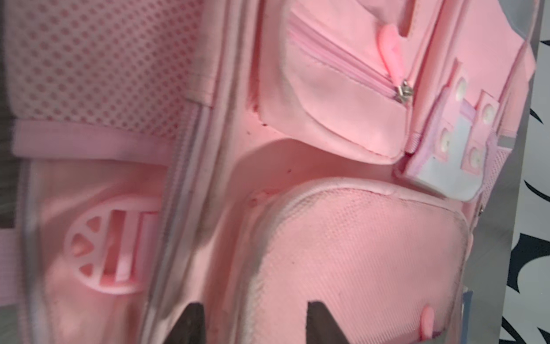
Query: How far back from the lens is pixel column 526, row 10? Answer in a sentence.
Result: From where the picture was taken, pixel column 526, row 10 is about 0.216 m away.
Query: Say which is more distant from the camera: pixel column 457, row 205 or pixel column 203, row 254. Answer in a sentence.
Result: Of pixel column 457, row 205 and pixel column 203, row 254, the more remote from the camera is pixel column 457, row 205.
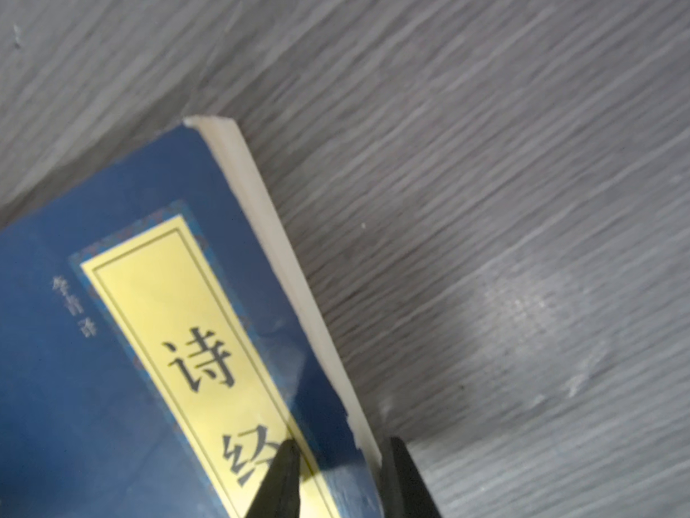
Query: How far back from the lens is pixel column 416, row 343? Answer in a sentence.
Result: From where the picture was taken, pixel column 416, row 343 is about 0.093 m away.
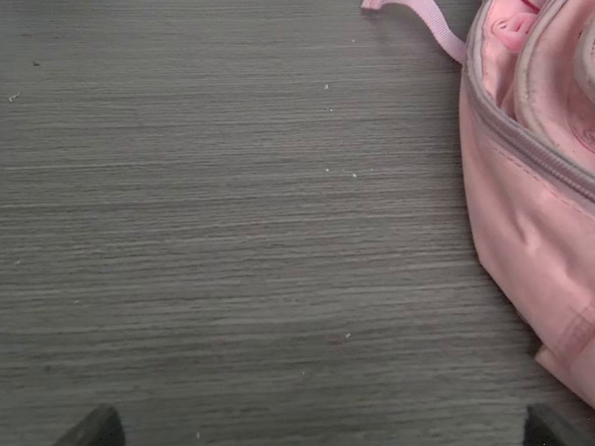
Query: How far back from the lens is pixel column 70, row 285? Answer in a sentence.
Result: From where the picture was taken, pixel column 70, row 285 is about 0.190 m away.
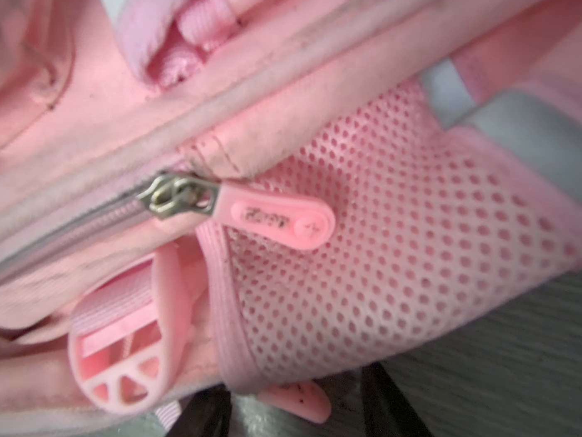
Query: How far back from the lens is pixel column 353, row 257? Answer in a sentence.
Result: From where the picture was taken, pixel column 353, row 257 is about 0.066 m away.
